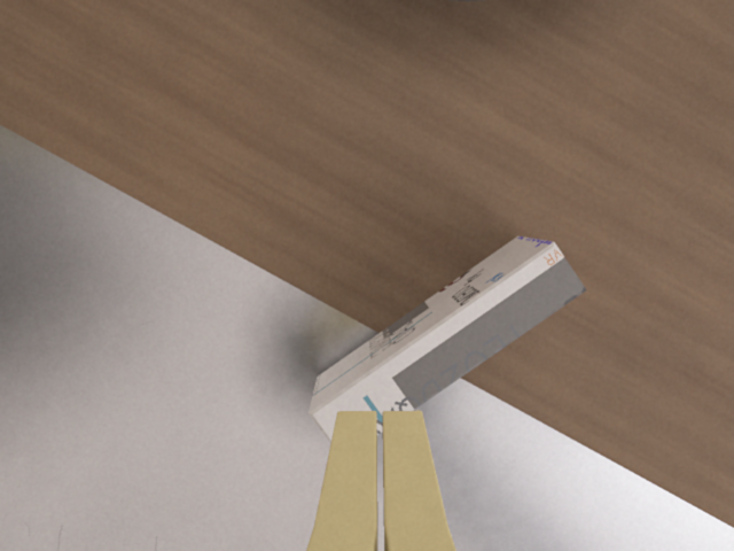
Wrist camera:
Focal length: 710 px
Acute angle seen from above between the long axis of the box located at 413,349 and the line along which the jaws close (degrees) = 35°
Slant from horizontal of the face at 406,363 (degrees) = 0°
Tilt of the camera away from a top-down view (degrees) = 5°
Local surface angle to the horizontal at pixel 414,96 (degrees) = 0°
